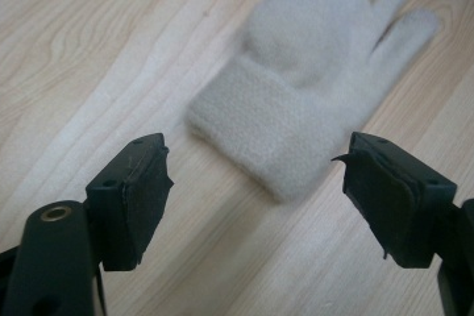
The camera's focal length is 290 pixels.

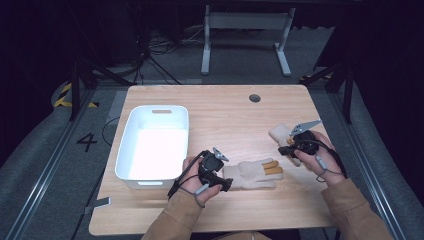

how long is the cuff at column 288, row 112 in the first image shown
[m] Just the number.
0.080
